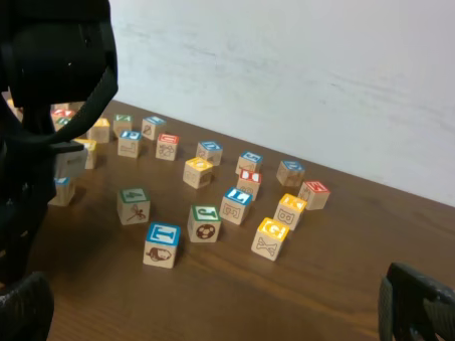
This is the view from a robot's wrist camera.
What lateral offset separates the blue-edged cube at <162, 237> from the gripper's fingertips (mm)? Answer in JSON. Use signs: + is right.
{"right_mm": -49}
What's the sideways correction so the jaws line up with the yellow-faced cube at <271, 232> (mm)? Answer in JSON. Positive means right.
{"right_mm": 64}
What's the distance from my viewpoint to the yellow-faced cube at <271, 232> (mm)? Answer in JSON.
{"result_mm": 358}
how far do I still have to push forward to be even with the blue-edged cube at <162, 237>
Report lengths in mm. Answer in JSON.
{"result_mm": 191}
